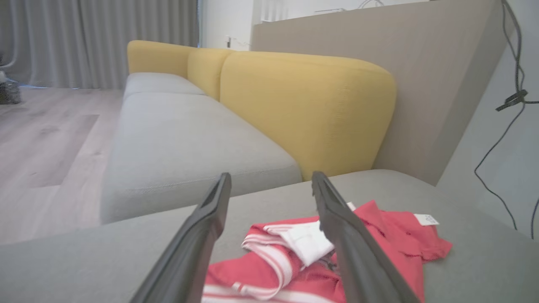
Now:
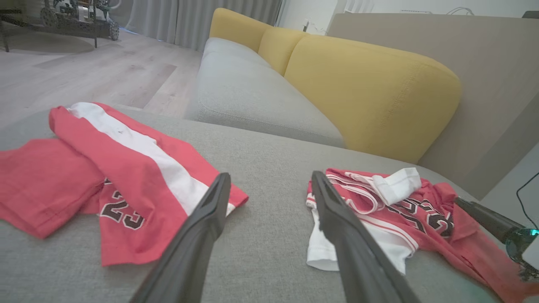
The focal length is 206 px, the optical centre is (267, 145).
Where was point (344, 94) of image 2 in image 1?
[285, 113]
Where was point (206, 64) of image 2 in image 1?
[124, 114]
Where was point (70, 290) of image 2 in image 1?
out of view
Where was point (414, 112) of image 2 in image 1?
[358, 119]
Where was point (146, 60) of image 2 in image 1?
[59, 118]
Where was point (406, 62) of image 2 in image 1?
[335, 70]
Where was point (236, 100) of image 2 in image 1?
[161, 163]
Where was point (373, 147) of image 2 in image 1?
[329, 163]
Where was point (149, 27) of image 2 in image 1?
[58, 77]
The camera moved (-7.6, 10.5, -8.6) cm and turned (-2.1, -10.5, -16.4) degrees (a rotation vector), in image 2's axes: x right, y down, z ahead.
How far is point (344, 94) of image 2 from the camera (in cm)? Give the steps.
Match in image 1: (285, 113)
Lens distortion: small
Without the rotation = (285, 113) rotated by (2.1, 10.5, 16.4) degrees = (334, 116)
Parallax in y = 116 − 94 = 22 px
Pixels from centre = 116 − 145 = -29 px
Depth = (focal length × move down − pixels from centre × move ahead) ÷ parallax = (206 × 10.5 − (-29) × (-8.6)) ÷ 22 = (2163 − 249.4) ÷ 22 = 1913.6 ÷ 22 = 87.0 cm
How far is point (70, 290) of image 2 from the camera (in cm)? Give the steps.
Match in image 1: out of view, so can't triangulate
Estimated depth ≈ 14.0 cm
